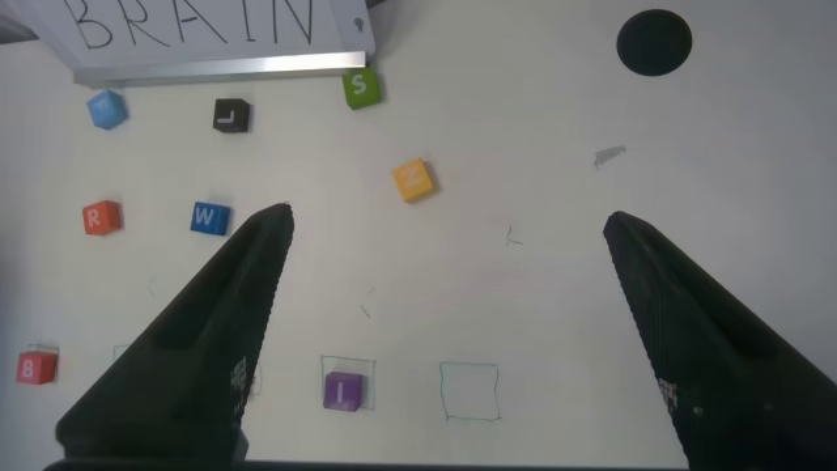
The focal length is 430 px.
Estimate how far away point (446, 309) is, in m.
0.375
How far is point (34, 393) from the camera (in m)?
0.450
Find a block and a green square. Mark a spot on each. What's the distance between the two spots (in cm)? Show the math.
Block: at (106, 105), depth ≈ 44.1 cm
Green square: at (361, 89), depth ≈ 38.7 cm
Gap in the image plane ≈ 27.6 cm
Depth gap = 44.1 - 38.7 = 5.4 cm
Total distance = sqrt(gap in the image plane^2 + depth gap^2) = sqrt(27.6^2 + 5.4^2) = 28.1 cm
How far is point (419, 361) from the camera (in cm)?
37.6
